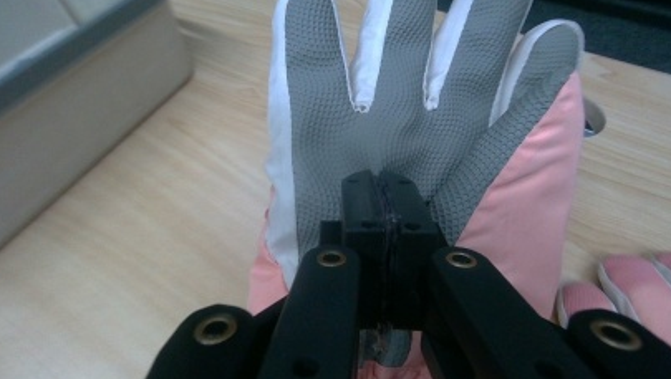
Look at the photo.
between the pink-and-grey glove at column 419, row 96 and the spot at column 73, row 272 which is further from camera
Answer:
I think the spot at column 73, row 272.
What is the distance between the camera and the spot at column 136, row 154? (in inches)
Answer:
Estimated at 10.9 inches.
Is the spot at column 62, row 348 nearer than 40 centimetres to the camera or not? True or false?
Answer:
True
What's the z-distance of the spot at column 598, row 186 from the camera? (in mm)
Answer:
Somewhere near 243 millimetres.
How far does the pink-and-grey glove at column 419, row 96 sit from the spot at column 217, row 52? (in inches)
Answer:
Estimated: 10.8 inches.
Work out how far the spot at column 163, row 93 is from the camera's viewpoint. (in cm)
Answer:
Looks like 29.8 centimetres.
